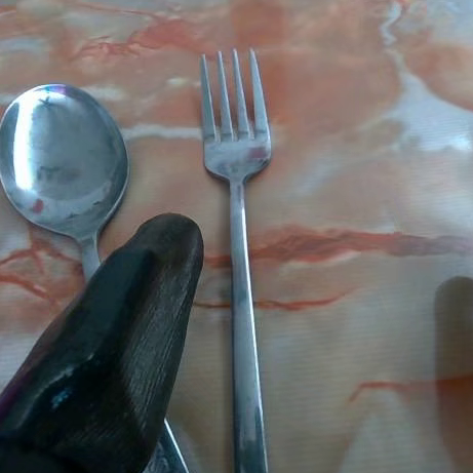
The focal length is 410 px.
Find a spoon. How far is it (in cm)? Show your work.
Position in the image: (63, 164)
Edge pixels: (25, 215), (116, 125)
Apparent size = √((116 − 25)² + (215 − 125)²) = 128 px
True size ≈ 4.3 cm
Distance from the camera = focal length × true size / apparent size = 410 × 4.3 / 128 = 13.8 cm
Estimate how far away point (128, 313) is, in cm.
6.2
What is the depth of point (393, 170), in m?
0.134
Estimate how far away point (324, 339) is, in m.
0.104
